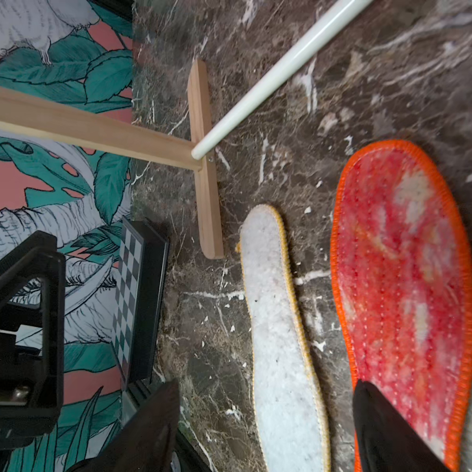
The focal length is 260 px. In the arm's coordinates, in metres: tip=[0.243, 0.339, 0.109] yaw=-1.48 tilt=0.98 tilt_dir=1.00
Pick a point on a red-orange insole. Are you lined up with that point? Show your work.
Red-orange insole: pixel (404, 286)
Going straight down, the gripper lands at: (380, 346)
Offset right in the image ≈ 0.014 m
Offset up in the image ≈ 0.033 m
Image right, in the arm's axes = (cos(yaw), sin(yaw)) = (cos(-1.48), sin(-1.48)) = (0.091, -0.996)
Image up, in the arm's axes = (-sin(yaw), cos(yaw)) = (0.996, 0.091)
Move = offset right × image right + offset up × image up = 0.014 × (0.091, -0.996) + 0.033 × (0.996, 0.091) = (0.034, -0.011) m
Target = tip + move = (0.243, 0.339) + (0.034, -0.011) = (0.277, 0.328) m
Distance to move = √(0.034² + (-0.011)²) = 0.036 m
Lined up (within 0.02 m)? 0.036 ≥ 0.02, so no
